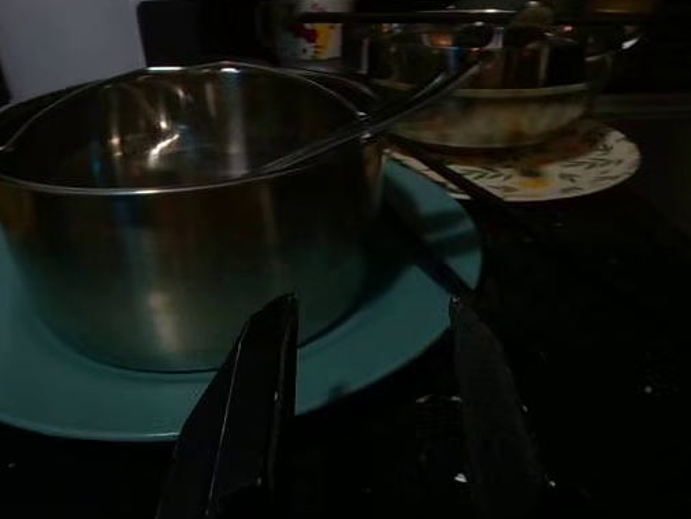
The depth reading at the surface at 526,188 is 31 cm.
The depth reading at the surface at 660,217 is 28 cm.
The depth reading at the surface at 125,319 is 17 cm.
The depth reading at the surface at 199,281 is 16 cm.
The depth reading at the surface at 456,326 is 11 cm.
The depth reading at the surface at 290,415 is 8 cm.
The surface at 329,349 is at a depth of 18 cm.
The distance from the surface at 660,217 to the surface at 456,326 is 22 cm.
